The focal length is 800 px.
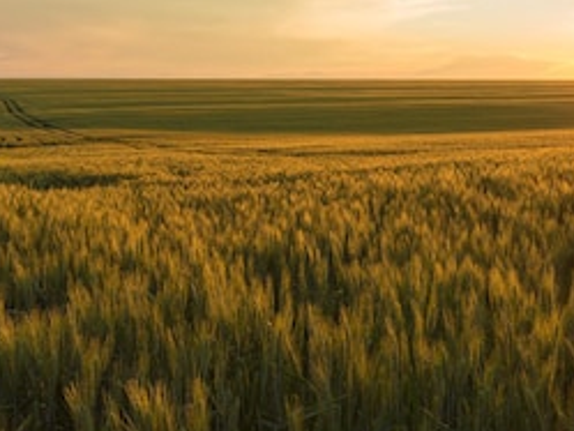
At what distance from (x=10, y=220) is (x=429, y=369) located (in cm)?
490

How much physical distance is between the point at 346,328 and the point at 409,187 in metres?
7.12

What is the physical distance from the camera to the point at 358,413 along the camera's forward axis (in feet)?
8.65

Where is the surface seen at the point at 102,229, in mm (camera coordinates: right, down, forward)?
(-1449, 102, 6202)

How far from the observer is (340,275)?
483 centimetres

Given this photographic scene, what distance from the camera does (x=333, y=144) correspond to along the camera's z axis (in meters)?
48.0

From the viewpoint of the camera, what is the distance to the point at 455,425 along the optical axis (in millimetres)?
2663

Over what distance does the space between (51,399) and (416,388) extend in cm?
123

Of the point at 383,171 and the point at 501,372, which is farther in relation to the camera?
the point at 383,171

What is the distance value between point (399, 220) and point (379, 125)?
66450 mm

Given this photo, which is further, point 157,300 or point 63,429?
point 157,300

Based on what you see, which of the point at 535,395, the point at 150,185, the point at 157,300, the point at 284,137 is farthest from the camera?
the point at 284,137

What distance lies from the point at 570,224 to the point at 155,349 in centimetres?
447

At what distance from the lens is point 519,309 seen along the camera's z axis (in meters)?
3.62

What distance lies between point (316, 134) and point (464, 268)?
57.5 meters

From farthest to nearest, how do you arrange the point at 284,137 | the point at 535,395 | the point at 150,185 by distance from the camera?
the point at 284,137
the point at 150,185
the point at 535,395

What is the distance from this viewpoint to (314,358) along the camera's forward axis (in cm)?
285

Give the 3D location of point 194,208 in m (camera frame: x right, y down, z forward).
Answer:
(-0.98, -0.08, 8.35)

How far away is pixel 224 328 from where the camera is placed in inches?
131

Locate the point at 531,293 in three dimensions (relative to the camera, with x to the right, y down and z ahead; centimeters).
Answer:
(118, 37, 403)

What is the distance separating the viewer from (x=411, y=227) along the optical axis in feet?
20.8

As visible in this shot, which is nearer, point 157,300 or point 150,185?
point 157,300

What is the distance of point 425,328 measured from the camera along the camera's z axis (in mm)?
3378
